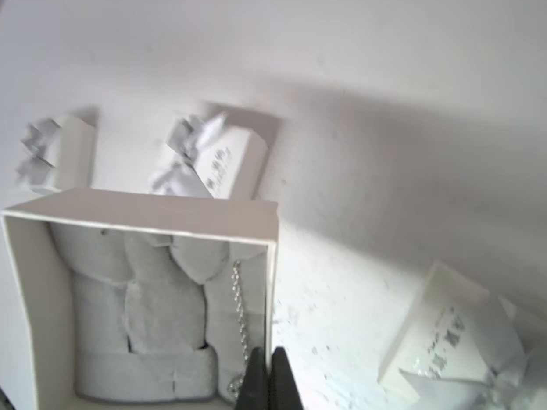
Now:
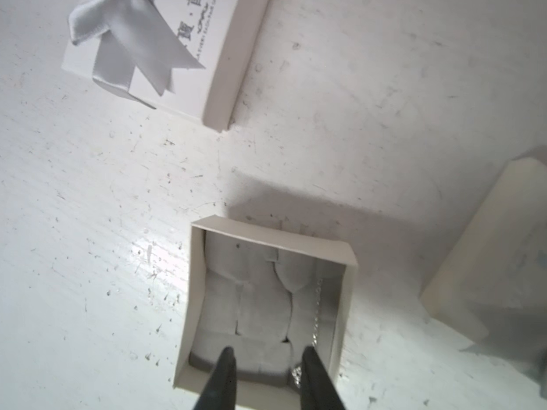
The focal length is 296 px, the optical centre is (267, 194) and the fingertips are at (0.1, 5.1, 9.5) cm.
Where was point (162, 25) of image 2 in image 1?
[198, 181]
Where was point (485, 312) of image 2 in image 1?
[416, 381]
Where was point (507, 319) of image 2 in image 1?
[431, 387]
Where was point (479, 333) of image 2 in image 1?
[413, 398]
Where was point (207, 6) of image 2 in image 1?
[222, 170]
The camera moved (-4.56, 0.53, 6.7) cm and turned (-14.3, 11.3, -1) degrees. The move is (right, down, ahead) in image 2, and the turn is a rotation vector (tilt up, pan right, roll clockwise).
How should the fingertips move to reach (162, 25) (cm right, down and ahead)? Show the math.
In image 1: (198, 181)
Lens distortion: small, but non-square pixels can throw off triangulation
Estimated depth ≈ 12.4 cm
Right of the camera ≈ -4.4 cm
Down from the camera ≈ -6.6 cm
From the fingertips = (right, down, depth) - fingertips = (-4.4, -6.6, 12.4) - (0.1, 5.1, 9.5) = (-4.5, -11.7, 2.9) cm
Between the fingers? no
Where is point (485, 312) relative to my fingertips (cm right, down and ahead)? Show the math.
In image 1: (416, 381)
Lens distortion: small
Corrected for the turn = (416, 381) rotated by (14.3, -11.3, 1) degrees = (335, 283)
Disparity in x = 335 - 485 = -150 px
Pixels from centre = 335 - 267 = 68 px
Depth = (focal length · move right - pixels from centre · move ahead) / disparity = (296 · (-4.56) - 68 · 6.7) / (-150) = (-1349.76 - 455.6) / (-150) = -1805.36 / (-150) = 12.0 cm
Right of the camera ≈ 8.8 cm
Down from the camera ≈ 4.5 cm
From the fingertips = (right, down, depth) - fingertips = (8.8, 4.5, 12.0) - (0.1, 5.1, 9.5) = (8.7, -0.6, 2.5) cm
Between the fingers? no
